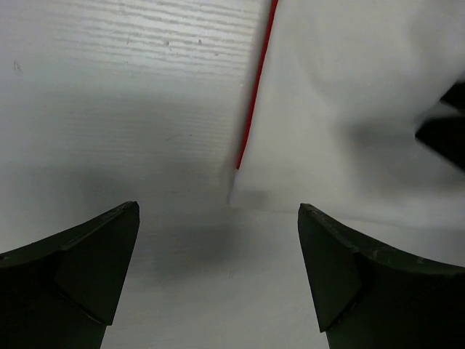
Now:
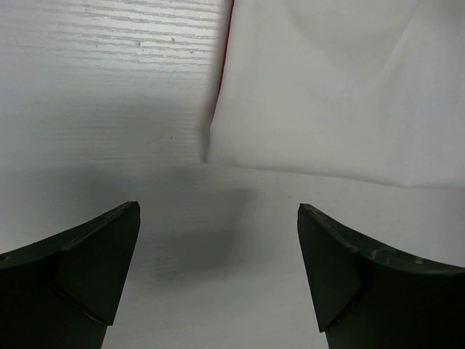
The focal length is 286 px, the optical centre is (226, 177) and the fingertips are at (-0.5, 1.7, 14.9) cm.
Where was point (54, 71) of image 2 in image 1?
[84, 64]
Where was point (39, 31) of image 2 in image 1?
[74, 26]
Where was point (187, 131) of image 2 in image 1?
[207, 129]
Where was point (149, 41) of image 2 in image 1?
[177, 41]
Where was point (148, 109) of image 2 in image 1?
[171, 106]
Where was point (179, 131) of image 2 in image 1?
[198, 129]
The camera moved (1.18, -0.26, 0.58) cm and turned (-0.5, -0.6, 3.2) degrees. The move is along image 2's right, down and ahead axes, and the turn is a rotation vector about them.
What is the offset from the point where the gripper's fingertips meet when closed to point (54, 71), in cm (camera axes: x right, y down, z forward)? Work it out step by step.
Match in image 1: (84, 64)
Lens distortion: small
Without the rotation = (84, 64) rotated by (0.5, 0.6, -3.2) degrees = (81, 70)
Shift in x = 81 − 54 = 27 px
Pixels from centre = 81 − 226 = -145 px
Depth = (focal length × move right − pixels from centre × move ahead) ÷ shift = (286 × 1.18 − (-145) × 0.58) ÷ 27 = (337.48 − (-84.1)) ÷ 27 = 421.58 ÷ 27 = 15.6 cm
Right of the camera ≈ -9.6 cm
Down from the camera ≈ -5.8 cm
Offset = (right, down, depth) − fingertips = (-9.6, -5.8, 15.6) − (-0.5, 1.7, 14.9) = (-9.1, -7.5, 0.7) cm
If I closed now, would that point be between the fingertips? no
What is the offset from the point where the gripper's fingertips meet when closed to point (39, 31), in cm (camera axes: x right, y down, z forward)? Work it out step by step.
Match in image 1: (74, 26)
Lens distortion: small
Without the rotation = (74, 26) rotated by (0.5, 0.6, -3.2) degrees = (69, 32)
Shift in x = 69 − 39 = 30 px
Pixels from centre = 69 − 226 = -157 px
Depth = (focal length × move right − pixels from centre × move ahead) ÷ shift = (286 × 1.18 − (-157) × 0.58) ÷ 30 = (337.48 − (-91.06)) ÷ 30 = 428.54 ÷ 30 = 14.3 cm
Right of the camera ≈ -9.5 cm
Down from the camera ≈ -7.4 cm
Offset = (right, down, depth) − fingertips = (-9.5, -7.4, 14.3) − (-0.5, 1.7, 14.9) = (-9.0, -9.1, -0.6) cm
If I closed now, would that point be between the fingertips? no
